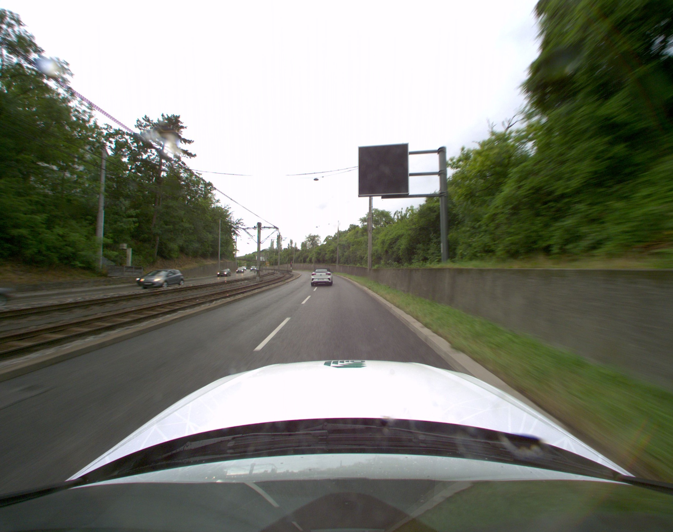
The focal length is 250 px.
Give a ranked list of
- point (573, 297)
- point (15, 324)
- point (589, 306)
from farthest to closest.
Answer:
point (15, 324) → point (573, 297) → point (589, 306)

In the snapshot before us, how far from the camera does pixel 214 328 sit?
6.40m

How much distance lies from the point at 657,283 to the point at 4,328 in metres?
12.9

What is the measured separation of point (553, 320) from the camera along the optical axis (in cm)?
382

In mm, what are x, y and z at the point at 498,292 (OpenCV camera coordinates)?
(3249, 570, 5210)

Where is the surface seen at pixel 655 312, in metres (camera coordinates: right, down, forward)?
(3.26, 0.49, 2.61)

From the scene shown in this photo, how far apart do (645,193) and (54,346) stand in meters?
11.5

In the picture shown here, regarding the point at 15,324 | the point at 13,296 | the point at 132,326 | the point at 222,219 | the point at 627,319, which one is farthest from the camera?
the point at 222,219

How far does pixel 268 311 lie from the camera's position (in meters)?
8.71

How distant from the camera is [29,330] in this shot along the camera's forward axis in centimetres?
655

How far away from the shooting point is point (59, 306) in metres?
10.5

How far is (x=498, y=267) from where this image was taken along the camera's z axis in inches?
233

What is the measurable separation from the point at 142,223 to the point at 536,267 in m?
42.3

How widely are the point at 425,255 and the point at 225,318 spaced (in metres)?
10.9

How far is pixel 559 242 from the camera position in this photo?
6.33 m

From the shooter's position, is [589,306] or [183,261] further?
[183,261]

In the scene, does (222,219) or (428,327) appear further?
(222,219)

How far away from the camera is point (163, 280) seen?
20.0 meters

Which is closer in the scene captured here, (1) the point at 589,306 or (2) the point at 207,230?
(1) the point at 589,306

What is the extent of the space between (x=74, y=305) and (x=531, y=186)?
52.6 feet

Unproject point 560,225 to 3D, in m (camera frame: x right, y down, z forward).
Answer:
(5.05, -0.89, 5.79)

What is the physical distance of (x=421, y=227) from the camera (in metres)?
14.9

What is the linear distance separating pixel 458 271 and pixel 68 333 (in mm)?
10695
